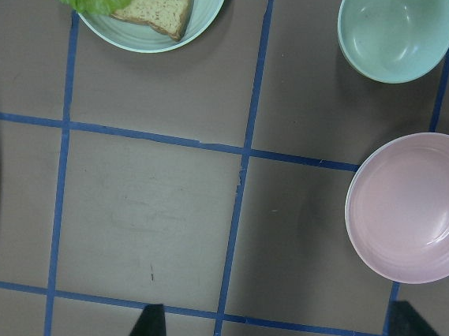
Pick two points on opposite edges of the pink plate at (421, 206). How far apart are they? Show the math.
Actual size ≈ 20.3 cm
Edge pixels: (420, 132), (420, 283)
Size in pixels = 283 − 132 = 151 px
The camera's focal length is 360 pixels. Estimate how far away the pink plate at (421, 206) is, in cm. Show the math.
Distance = focal length × actual size / size in pixels = 360 × 20.3 / 151 = 48.4 cm
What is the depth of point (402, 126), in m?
0.490
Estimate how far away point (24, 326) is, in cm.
52.5
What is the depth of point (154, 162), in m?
0.493
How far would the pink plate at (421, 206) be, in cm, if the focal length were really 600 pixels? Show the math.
Distance = focal length × actual size / size in pixels = 600 × 20.3 / 151 = 80.7 cm
